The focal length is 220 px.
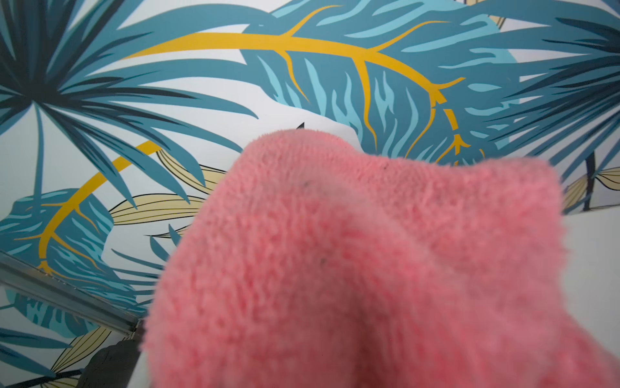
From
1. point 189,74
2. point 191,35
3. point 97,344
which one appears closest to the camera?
point 191,35

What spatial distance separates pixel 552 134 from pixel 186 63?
0.531 m

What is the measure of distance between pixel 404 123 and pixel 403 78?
5.9cm

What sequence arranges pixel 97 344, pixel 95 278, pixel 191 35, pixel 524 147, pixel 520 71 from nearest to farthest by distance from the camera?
pixel 191 35, pixel 520 71, pixel 524 147, pixel 95 278, pixel 97 344

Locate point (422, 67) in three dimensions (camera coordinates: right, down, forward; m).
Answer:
(0.139, -0.144, 0.266)

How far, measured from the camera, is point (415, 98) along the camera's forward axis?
0.288m

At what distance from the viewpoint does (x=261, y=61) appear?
24.7cm

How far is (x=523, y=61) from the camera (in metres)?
0.272

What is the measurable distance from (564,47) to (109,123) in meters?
0.569

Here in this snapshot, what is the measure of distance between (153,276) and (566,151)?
0.812 m

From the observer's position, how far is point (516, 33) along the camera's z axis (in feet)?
0.830

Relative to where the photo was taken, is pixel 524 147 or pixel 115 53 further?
pixel 524 147

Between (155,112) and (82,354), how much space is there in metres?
0.567

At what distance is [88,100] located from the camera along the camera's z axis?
0.829 ft

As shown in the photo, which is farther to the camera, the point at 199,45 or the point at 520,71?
the point at 520,71

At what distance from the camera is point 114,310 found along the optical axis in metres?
0.531

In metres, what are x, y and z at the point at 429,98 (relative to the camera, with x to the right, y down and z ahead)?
(0.161, -0.118, 0.291)

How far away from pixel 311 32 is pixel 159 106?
199 mm

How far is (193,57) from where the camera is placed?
0.238m

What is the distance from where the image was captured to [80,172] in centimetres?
30.6

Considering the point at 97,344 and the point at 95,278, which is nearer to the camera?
the point at 95,278

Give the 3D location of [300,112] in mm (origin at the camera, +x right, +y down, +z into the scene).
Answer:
(-11, -99, 286)

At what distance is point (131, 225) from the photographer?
37.4 centimetres
